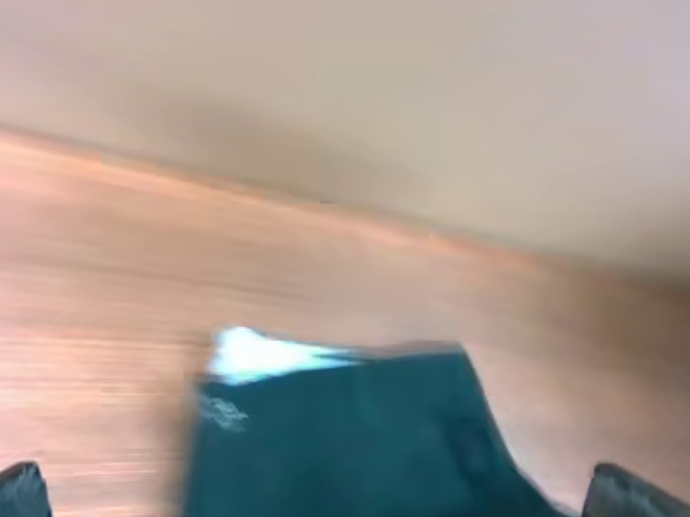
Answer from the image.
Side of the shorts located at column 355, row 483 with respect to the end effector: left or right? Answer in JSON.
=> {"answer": "right"}
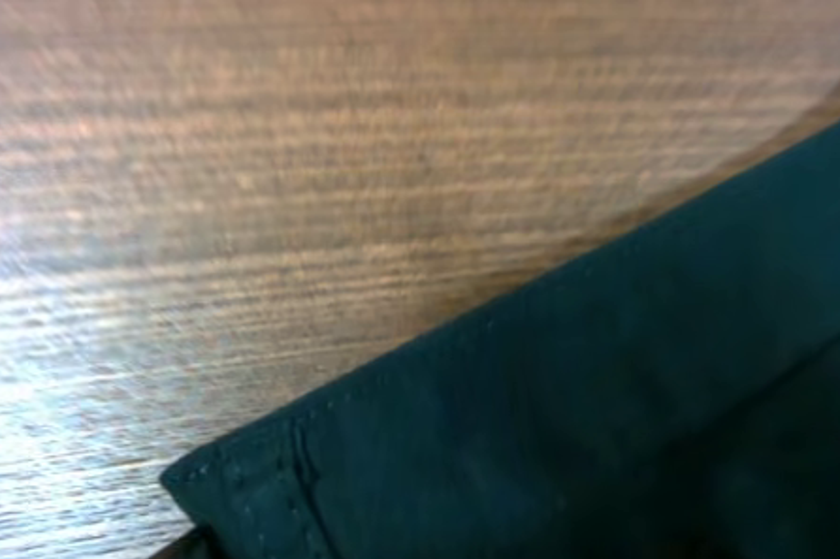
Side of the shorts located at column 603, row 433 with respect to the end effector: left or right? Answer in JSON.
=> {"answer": "right"}
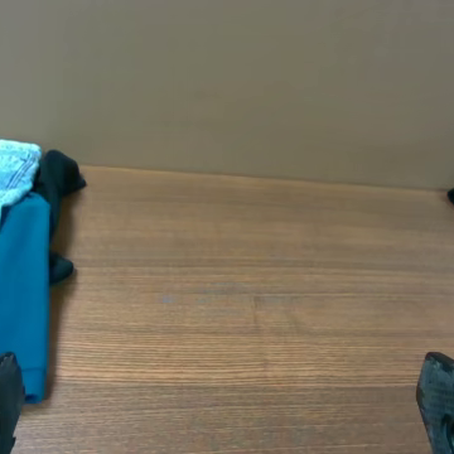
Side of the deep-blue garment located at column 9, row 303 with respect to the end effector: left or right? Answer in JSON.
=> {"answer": "left"}
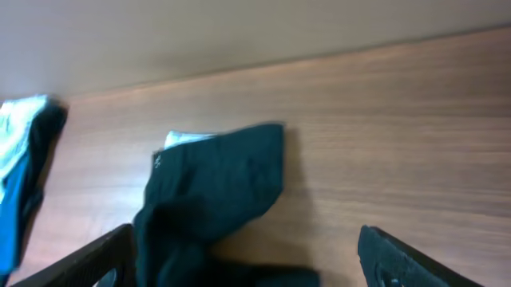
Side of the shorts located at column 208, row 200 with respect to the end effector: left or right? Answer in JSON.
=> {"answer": "left"}
